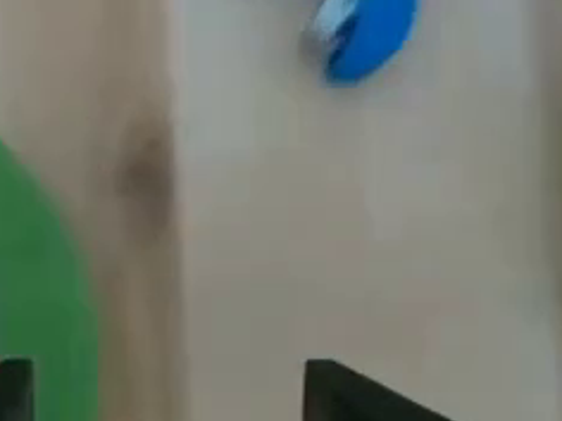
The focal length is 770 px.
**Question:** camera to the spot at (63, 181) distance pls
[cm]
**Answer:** Around 16.9 cm.

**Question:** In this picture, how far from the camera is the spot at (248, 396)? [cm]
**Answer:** I'd estimate 17.4 cm.

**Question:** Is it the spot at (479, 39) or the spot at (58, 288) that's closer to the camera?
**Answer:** Pretty sure it's the spot at (58, 288).

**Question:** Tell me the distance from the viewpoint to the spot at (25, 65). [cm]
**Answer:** It's roughly 17.0 cm from the lens.

